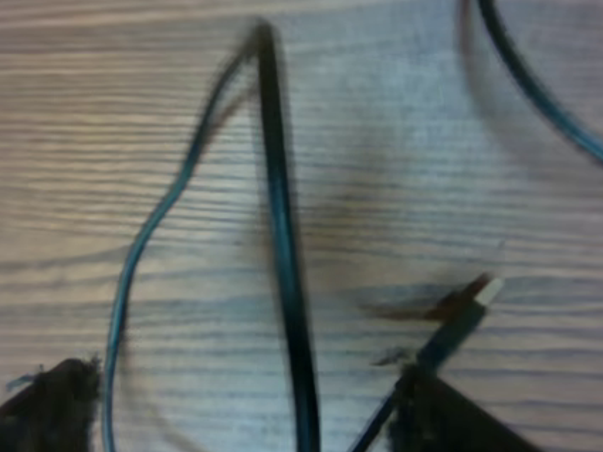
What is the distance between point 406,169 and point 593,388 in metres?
0.106

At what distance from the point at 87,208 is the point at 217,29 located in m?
0.096

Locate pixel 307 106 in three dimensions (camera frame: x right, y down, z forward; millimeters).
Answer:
(2, -47, 180)

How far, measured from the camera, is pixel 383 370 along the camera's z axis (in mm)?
190

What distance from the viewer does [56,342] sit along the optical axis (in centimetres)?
20.6

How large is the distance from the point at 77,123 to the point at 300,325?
0.129 meters

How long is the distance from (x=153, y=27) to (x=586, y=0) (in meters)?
0.159

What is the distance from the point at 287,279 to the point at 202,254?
3.8 centimetres

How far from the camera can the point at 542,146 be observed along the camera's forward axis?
17.3 centimetres

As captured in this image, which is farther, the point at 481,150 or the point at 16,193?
the point at 16,193

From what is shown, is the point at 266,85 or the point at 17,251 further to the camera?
the point at 17,251

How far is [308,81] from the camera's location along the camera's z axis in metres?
0.179

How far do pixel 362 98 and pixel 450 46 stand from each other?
36 millimetres

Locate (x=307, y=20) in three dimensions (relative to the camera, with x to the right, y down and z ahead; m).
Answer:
(0.002, -0.079, 0.176)

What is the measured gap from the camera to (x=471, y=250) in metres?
0.181

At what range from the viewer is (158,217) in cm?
19.3

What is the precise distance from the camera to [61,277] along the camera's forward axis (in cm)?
20.2

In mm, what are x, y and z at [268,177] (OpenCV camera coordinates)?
(-14, -19, 185)

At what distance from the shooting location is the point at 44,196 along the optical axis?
0.648ft

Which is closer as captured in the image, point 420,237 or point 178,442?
point 420,237

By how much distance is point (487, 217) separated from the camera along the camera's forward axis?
17.8 centimetres
